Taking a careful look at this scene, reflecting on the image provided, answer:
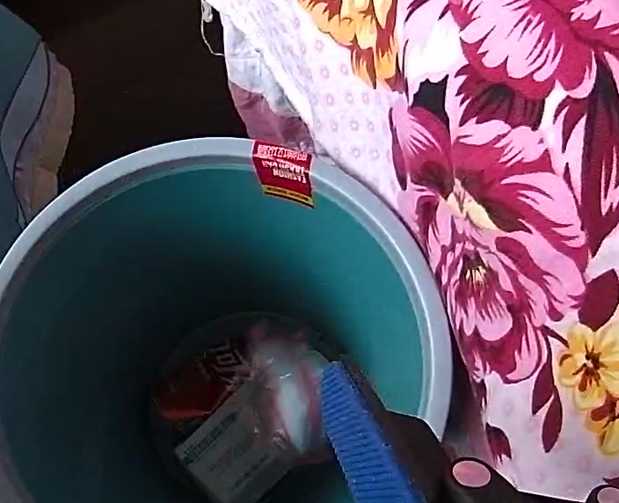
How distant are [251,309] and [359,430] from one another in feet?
1.14

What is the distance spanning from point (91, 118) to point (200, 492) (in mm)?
709

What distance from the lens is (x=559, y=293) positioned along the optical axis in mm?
161

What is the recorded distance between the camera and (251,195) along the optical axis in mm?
302

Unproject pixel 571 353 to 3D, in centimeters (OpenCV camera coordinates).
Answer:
(8.6, 3.2, 15.8)

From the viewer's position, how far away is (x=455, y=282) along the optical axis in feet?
0.72

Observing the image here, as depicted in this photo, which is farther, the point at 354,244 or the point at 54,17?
the point at 54,17

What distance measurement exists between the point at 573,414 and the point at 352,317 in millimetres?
220

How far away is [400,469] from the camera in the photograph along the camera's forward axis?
0.08 metres

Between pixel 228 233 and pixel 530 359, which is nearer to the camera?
pixel 530 359

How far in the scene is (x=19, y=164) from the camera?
1.500 ft

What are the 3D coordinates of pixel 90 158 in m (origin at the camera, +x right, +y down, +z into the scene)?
(-0.368, -0.159, 0.852)

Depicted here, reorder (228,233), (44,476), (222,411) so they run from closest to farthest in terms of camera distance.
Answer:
1. (44,476)
2. (228,233)
3. (222,411)

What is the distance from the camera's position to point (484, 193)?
178 millimetres

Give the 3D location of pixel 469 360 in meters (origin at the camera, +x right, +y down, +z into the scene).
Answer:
(0.066, 0.043, 0.209)

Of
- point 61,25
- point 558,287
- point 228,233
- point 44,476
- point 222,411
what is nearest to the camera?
point 558,287

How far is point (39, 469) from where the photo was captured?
0.791 ft

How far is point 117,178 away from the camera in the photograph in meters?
0.27

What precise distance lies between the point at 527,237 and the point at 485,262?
0.03 metres

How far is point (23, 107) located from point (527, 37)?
0.46 m

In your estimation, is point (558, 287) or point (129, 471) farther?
point (129, 471)

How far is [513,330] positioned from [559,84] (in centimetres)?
8.4

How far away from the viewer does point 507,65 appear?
6.40 inches
